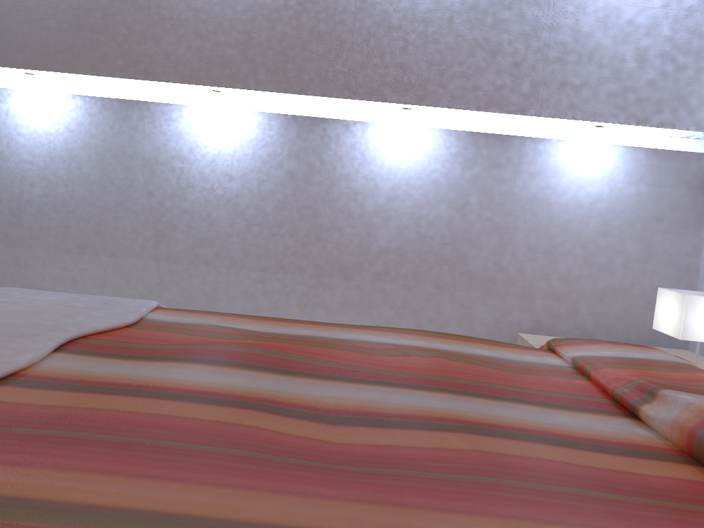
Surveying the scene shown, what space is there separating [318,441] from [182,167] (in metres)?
2.51

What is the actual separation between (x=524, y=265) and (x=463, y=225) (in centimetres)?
38

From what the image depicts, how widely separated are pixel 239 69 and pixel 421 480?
251cm

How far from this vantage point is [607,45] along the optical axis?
9.36 ft

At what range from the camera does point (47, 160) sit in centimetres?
320

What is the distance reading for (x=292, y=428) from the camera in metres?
0.98

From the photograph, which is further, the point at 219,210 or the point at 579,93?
the point at 219,210

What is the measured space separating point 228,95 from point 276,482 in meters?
2.67

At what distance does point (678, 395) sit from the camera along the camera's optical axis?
1163mm

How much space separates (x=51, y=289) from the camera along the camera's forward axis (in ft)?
10.7

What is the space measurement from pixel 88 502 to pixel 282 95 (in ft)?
8.38

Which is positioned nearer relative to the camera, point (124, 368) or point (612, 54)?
point (124, 368)

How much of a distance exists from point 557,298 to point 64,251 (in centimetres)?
261

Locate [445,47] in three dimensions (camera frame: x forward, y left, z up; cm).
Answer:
(287, -44, 102)

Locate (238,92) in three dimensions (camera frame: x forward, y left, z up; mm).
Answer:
(3009, 562, 847)

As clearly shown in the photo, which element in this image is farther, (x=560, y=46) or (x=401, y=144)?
(x=401, y=144)

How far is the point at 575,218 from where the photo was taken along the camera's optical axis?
3141 mm

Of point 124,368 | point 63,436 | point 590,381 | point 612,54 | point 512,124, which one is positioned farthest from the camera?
point 512,124

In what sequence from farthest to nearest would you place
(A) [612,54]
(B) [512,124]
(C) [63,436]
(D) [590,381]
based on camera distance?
(B) [512,124] > (A) [612,54] > (D) [590,381] > (C) [63,436]

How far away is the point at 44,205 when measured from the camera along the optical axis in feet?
10.6

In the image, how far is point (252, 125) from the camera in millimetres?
3152

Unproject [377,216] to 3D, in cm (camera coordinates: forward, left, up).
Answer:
(317, -13, 25)

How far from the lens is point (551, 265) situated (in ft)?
10.4
